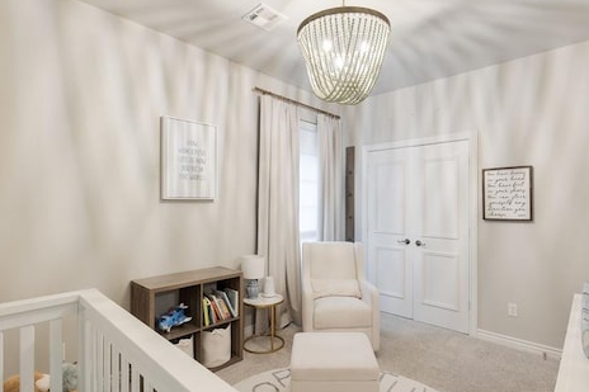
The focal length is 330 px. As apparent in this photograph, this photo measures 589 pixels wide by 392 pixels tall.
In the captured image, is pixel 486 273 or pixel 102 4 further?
pixel 486 273

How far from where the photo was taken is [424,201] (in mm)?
3355

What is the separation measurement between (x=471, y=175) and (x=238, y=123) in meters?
2.19

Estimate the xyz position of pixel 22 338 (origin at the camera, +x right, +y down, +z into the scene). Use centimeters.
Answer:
(-104, 55, 134)

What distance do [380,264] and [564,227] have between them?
1750mm

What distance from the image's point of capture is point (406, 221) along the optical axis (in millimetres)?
3501

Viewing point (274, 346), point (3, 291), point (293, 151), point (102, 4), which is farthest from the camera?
point (293, 151)

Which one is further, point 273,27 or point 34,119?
point 273,27

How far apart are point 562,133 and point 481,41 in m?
0.98

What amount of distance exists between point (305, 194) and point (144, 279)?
1849mm

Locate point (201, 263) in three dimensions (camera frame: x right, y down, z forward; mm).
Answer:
(-750, 552, 2761)

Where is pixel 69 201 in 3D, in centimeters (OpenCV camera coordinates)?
(-136, 3, 212)

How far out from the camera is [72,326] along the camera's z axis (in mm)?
2093

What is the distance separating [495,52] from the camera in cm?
269

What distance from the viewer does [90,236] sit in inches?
86.6

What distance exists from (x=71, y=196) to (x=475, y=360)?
3.08m

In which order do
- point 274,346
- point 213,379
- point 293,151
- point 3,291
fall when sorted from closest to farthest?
point 213,379 → point 3,291 → point 274,346 → point 293,151

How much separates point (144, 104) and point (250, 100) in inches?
38.9

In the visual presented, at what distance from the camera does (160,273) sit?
2.52m

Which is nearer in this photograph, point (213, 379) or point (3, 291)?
point (213, 379)

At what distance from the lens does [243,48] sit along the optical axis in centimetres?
277

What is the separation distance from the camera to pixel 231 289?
270 cm

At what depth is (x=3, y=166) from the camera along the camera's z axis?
6.24 feet
